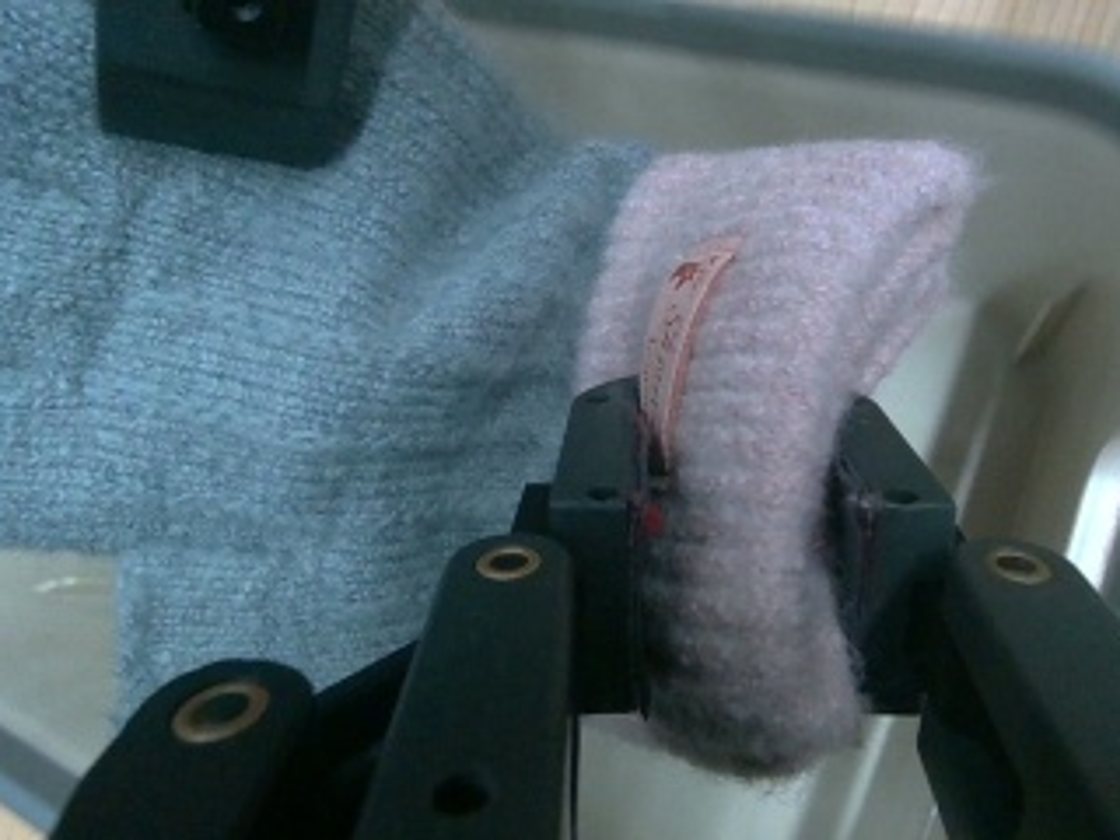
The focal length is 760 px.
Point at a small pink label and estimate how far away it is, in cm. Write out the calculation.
Position in the image: (694, 274)
Edge pixels: (650, 425), (707, 241)
Apparent span = √((707 − 650)² + (425 − 241)²) = 193 px
Real span ≈ 2.6 cm
Depth = focal length × real span ÷ apparent span = 760 × 2.6 ÷ 193 = 10.2 cm
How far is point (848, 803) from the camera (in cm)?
18.0
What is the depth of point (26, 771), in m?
0.15
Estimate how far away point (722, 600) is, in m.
0.09
